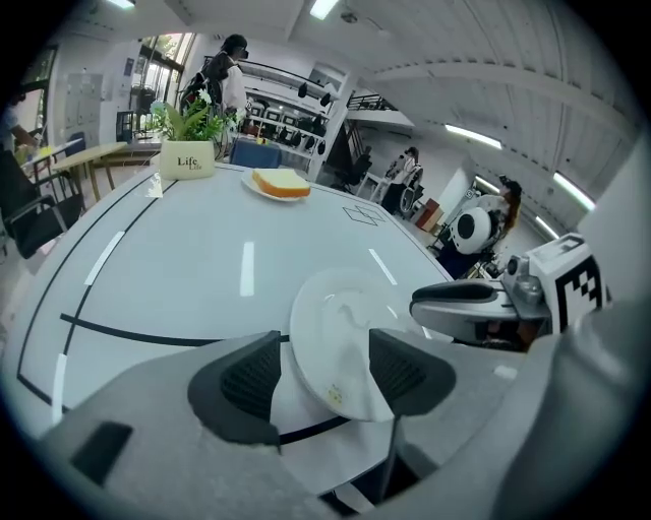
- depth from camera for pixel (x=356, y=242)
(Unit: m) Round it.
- about 0.30 m
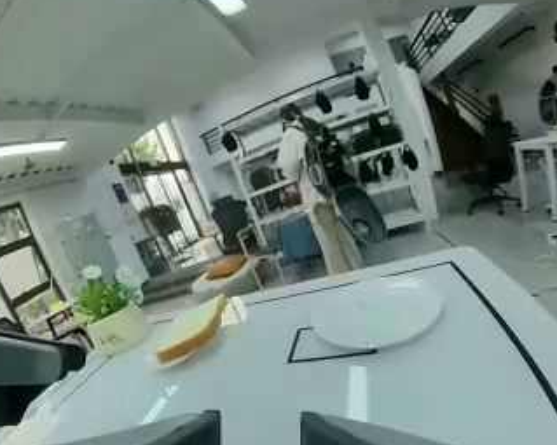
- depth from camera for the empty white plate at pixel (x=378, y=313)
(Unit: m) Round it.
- about 0.29 m
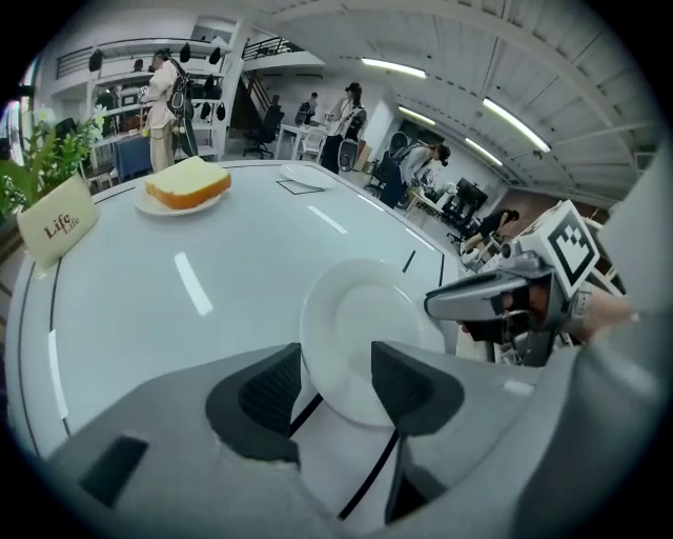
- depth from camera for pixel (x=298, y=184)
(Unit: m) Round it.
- about 0.34 m
